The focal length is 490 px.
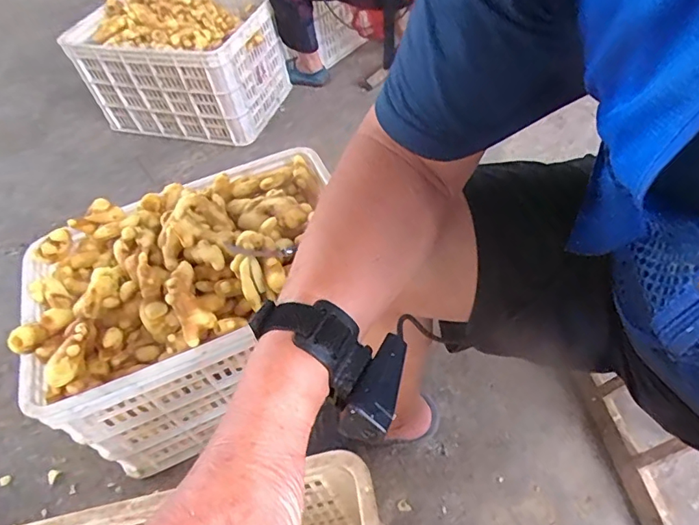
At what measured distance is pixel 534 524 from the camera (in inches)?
28.24

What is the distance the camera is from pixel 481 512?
738mm

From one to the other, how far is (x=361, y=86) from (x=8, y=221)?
40.44 inches

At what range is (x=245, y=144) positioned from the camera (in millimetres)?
1431

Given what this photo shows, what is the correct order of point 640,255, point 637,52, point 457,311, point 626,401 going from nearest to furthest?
1. point 637,52
2. point 640,255
3. point 457,311
4. point 626,401

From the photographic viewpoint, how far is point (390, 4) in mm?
1219

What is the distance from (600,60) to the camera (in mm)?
242

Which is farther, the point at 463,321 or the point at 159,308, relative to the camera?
the point at 159,308

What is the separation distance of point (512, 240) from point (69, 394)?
0.587 m

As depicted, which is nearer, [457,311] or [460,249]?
[460,249]

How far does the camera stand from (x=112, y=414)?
0.700 metres

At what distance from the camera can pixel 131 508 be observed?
0.529 meters

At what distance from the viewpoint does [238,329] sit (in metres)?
0.683

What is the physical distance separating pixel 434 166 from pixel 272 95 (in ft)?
4.114

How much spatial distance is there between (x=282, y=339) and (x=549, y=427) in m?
0.671

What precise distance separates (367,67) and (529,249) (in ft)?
4.109

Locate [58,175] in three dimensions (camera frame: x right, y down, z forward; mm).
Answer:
(-777, -232, 1367)

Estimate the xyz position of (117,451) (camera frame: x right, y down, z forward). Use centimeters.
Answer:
(-35.0, 28.6, 76.8)

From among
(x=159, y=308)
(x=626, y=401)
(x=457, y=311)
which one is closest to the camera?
(x=457, y=311)

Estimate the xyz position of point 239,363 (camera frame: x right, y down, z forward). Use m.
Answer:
(-0.164, 0.150, 0.746)

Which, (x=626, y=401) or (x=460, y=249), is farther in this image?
(x=626, y=401)

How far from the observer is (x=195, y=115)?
1.412m

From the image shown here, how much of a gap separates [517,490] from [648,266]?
22.11 inches
